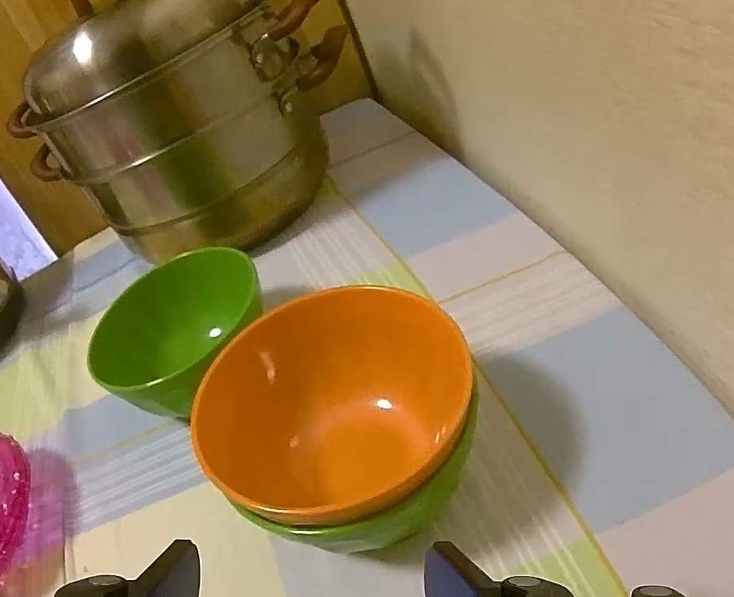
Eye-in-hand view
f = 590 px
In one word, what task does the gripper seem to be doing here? Stacking
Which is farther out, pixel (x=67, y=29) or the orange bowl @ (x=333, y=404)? pixel (x=67, y=29)
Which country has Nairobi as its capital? Kenya
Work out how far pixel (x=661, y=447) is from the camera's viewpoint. ~327 millimeters
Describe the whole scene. Several brightly coloured items and a shiny metal piece of cookware sit on a table covered with a pastel checked cloth. A plain pale wall runs along the right side, and something wooden is behind the table. The tips of a gripper show at the bottom edge.
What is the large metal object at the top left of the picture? A stainless steel steamer pot
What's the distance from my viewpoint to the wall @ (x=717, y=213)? ~288 millimeters
